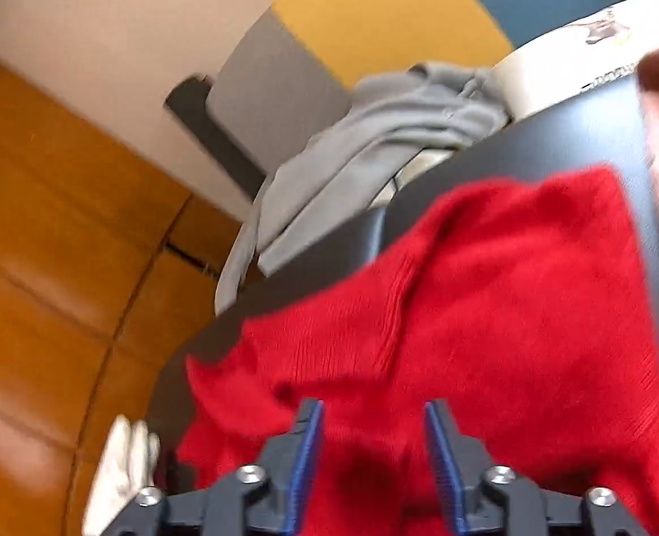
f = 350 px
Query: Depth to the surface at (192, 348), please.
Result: 671 millimeters.
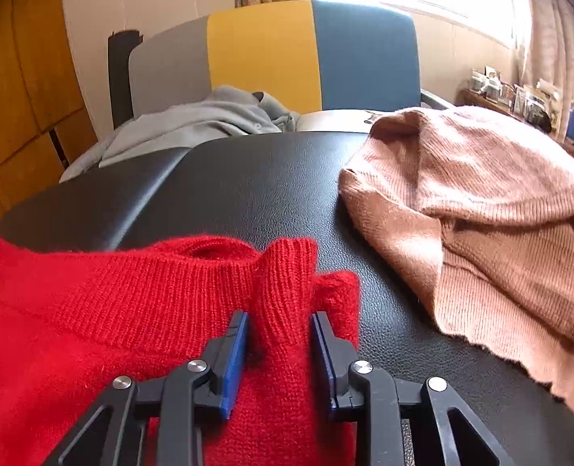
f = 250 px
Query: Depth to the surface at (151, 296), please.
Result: 121 millimeters.
